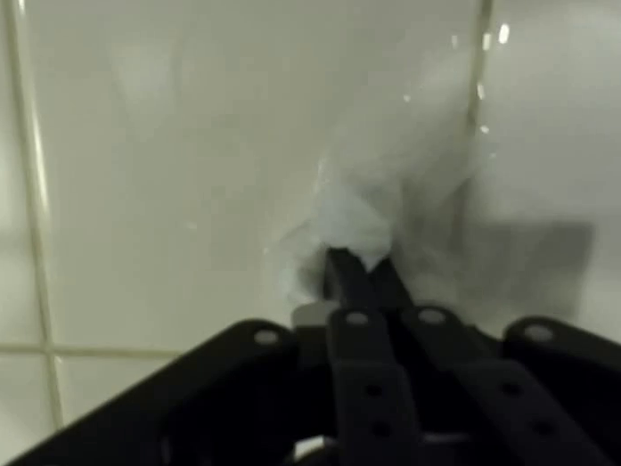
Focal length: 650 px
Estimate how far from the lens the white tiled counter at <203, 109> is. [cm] 16 cm
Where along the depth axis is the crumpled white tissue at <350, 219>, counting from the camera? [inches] 7 in
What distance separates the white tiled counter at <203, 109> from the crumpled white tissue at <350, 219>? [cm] 5 cm
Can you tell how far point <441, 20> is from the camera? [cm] 15 cm
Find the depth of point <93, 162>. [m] 0.16 m
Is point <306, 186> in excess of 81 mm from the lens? yes
